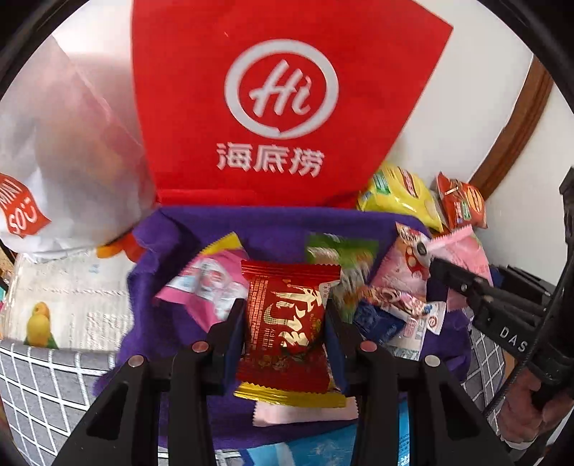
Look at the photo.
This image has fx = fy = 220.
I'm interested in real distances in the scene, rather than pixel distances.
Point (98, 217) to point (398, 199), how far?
about 367 mm
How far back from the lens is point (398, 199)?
about 276 mm
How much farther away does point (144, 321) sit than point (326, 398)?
about 27 mm
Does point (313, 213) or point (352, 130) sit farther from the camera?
point (313, 213)
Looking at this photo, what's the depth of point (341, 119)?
about 155 mm
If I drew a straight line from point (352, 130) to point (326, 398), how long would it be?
about 205 mm
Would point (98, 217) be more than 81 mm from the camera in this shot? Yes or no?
yes
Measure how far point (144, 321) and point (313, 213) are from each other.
about 194 mm
